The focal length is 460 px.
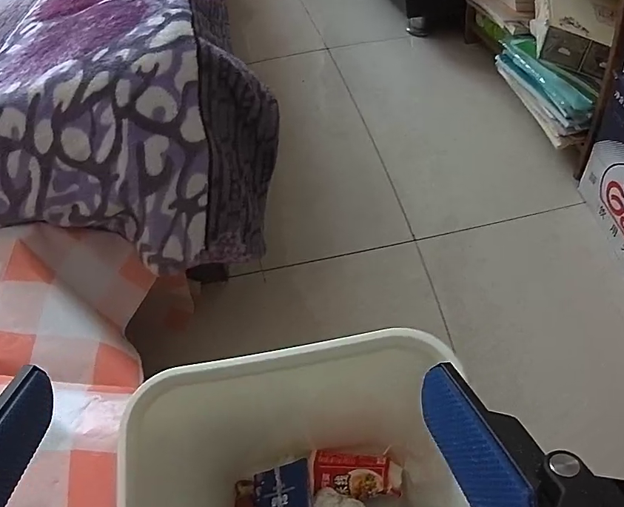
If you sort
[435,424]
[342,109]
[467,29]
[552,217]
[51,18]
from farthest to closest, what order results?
[467,29], [342,109], [552,217], [51,18], [435,424]

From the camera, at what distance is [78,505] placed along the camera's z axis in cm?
23.1

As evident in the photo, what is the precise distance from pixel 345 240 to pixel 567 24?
0.50 meters

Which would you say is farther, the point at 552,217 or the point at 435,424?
the point at 552,217

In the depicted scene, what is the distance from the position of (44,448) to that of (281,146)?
2.169ft

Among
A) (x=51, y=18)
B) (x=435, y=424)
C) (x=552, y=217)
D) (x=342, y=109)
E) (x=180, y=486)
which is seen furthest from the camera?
(x=342, y=109)

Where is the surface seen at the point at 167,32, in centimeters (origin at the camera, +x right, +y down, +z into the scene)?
(-14.2, -22.9, 41.5)

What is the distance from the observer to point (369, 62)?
0.96 meters

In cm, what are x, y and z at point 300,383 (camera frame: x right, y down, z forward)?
(-0.6, 8.8, 30.3)

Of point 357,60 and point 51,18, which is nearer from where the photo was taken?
point 51,18

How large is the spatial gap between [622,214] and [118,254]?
0.69 m

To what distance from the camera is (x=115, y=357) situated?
0.34 meters

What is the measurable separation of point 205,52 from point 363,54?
66.6cm

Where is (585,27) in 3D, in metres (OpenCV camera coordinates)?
(0.445, -0.342, 0.556)

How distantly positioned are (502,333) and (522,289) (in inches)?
3.01

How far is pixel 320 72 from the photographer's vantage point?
95.3cm

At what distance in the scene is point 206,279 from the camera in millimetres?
633

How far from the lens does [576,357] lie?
0.53m

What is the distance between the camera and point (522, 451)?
76 mm

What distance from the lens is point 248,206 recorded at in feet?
1.57

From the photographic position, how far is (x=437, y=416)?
0.10 meters

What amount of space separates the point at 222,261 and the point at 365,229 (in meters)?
0.27

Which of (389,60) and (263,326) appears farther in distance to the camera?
(389,60)
